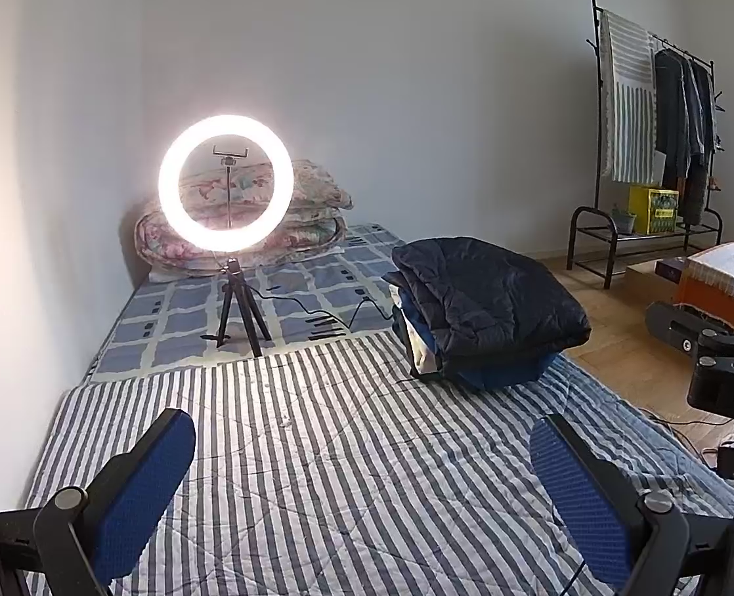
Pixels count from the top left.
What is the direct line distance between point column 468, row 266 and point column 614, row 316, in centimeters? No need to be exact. Approximately 120 centimeters.
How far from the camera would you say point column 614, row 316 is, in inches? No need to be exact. Looks like 60 inches.
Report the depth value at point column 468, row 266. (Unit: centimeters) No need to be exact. 75 centimeters, roughly.
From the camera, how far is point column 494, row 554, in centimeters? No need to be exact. About 36 centimeters from the camera.
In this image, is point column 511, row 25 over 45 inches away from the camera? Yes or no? yes
